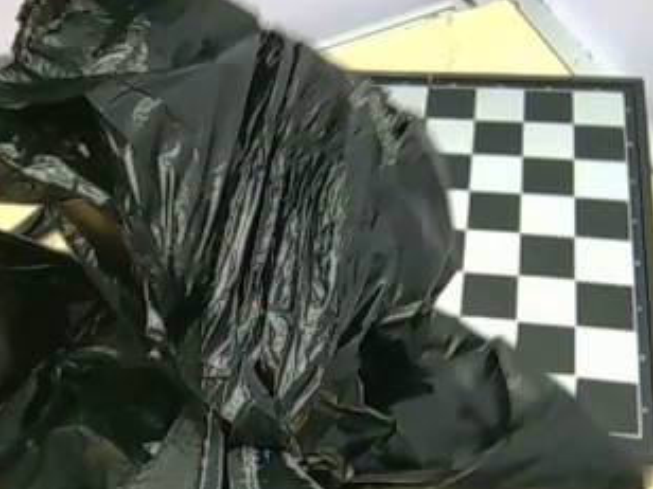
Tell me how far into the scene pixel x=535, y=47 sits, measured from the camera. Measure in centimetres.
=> 73.5 cm
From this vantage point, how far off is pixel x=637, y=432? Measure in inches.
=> 19.5 in
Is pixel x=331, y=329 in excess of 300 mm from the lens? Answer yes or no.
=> No
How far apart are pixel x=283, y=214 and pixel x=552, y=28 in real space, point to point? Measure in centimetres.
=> 67.5 cm
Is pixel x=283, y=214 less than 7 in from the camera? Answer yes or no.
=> Yes
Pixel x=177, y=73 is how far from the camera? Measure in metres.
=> 0.134 m
